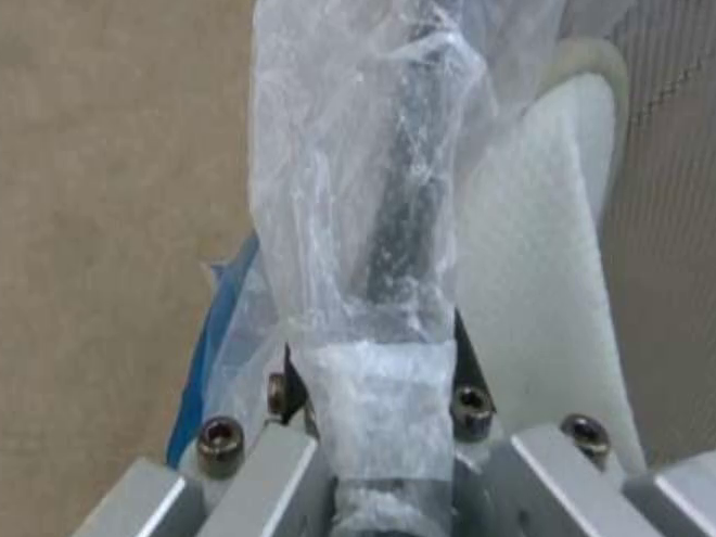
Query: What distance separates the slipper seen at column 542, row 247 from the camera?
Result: 15.8cm
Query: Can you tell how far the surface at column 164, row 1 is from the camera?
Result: 58.4cm
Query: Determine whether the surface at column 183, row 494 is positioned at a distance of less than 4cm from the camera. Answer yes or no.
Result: no
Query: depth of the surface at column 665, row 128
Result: 20.4cm
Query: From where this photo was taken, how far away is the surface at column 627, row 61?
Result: 19.5cm
